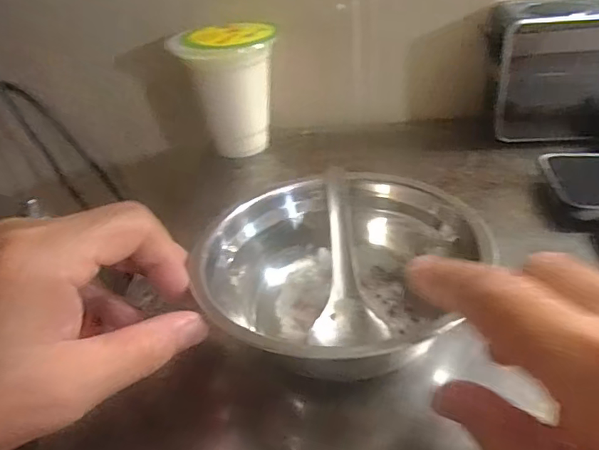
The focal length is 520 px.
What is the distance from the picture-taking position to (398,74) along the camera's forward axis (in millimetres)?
498

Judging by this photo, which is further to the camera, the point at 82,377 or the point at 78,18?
the point at 78,18

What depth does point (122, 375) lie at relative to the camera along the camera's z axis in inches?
8.13

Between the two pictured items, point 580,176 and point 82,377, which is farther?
point 580,176

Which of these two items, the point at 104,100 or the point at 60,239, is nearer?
the point at 60,239

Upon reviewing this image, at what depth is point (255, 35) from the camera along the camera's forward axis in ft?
1.392

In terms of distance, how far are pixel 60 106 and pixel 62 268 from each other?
387 millimetres

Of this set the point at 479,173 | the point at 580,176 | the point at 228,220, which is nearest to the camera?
the point at 228,220

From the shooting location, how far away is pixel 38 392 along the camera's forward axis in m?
0.186

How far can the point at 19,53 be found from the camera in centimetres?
48.8

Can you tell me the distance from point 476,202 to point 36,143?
40.7 centimetres

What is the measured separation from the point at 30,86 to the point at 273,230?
33.6 cm

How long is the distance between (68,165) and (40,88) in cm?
7.8

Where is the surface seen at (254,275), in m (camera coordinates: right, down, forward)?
(-0.025, 0.028, 0.287)

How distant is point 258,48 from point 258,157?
0.309 ft

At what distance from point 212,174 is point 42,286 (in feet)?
0.915

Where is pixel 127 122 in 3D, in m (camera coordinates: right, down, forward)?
(-0.184, -0.110, 0.561)

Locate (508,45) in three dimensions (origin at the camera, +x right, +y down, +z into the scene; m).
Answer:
(0.161, -0.137, 0.393)

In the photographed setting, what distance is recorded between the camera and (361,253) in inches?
11.57

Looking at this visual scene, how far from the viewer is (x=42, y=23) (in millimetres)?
492

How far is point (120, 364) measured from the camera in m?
0.205

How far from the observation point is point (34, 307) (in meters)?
0.184

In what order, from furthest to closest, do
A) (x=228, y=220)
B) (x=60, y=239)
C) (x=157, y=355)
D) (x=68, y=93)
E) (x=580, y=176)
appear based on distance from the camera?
(x=68, y=93) → (x=580, y=176) → (x=228, y=220) → (x=157, y=355) → (x=60, y=239)
